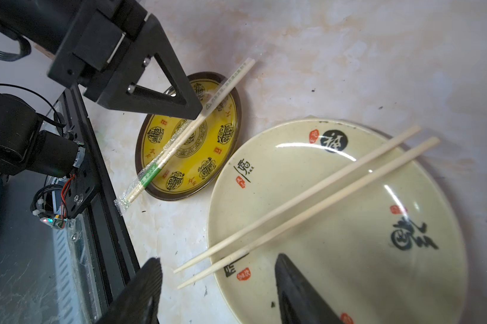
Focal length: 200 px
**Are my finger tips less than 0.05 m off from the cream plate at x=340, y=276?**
nope

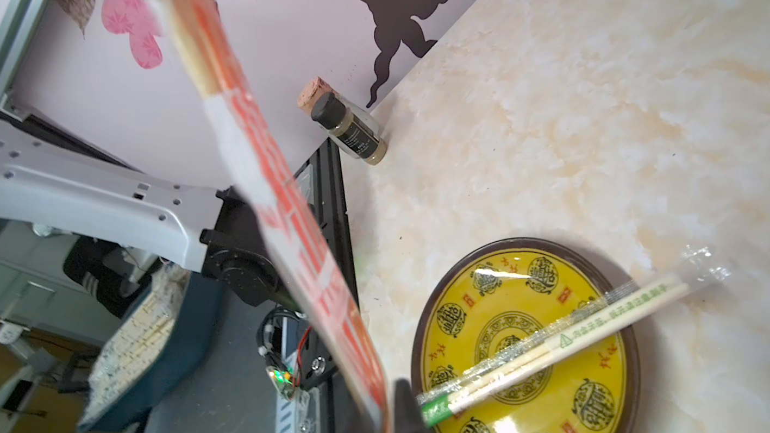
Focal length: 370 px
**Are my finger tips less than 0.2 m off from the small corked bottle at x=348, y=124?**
nope

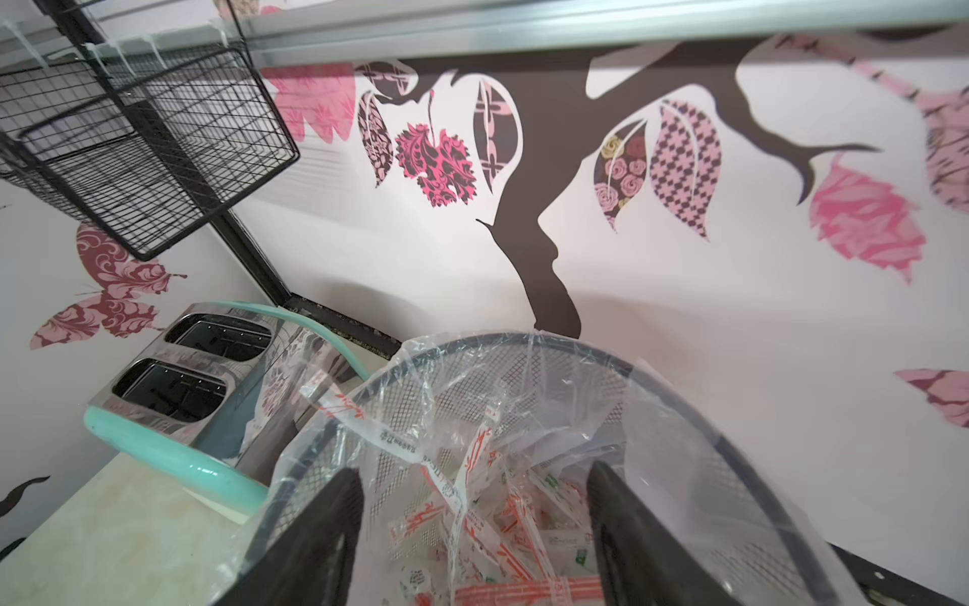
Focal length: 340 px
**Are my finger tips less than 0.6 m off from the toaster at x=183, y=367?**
yep

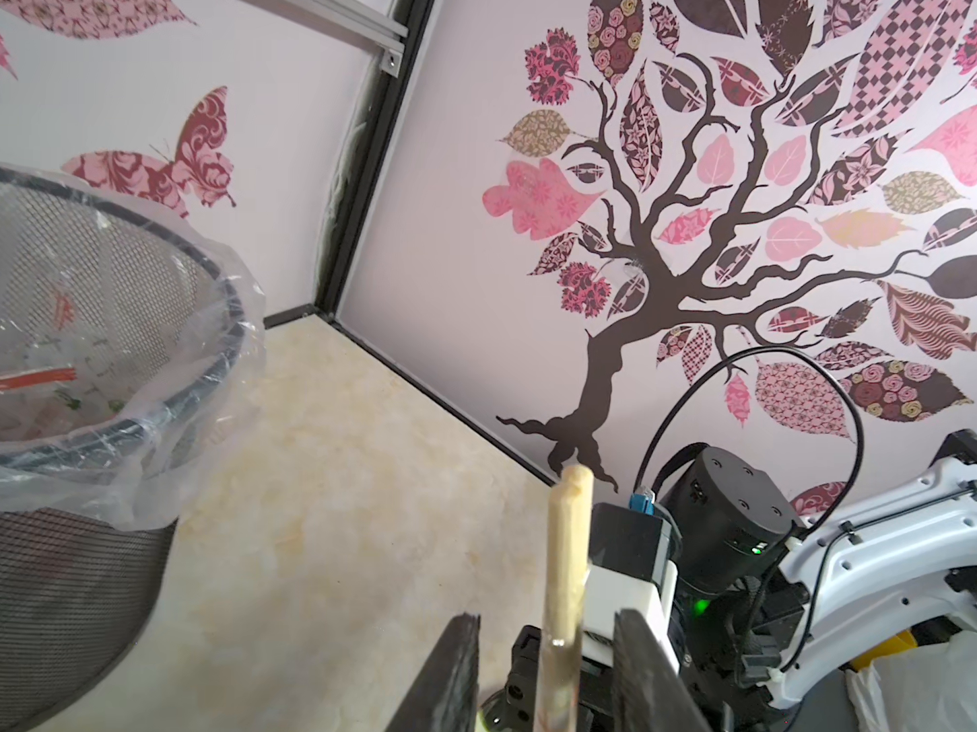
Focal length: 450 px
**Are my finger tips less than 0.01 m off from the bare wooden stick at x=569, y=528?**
nope

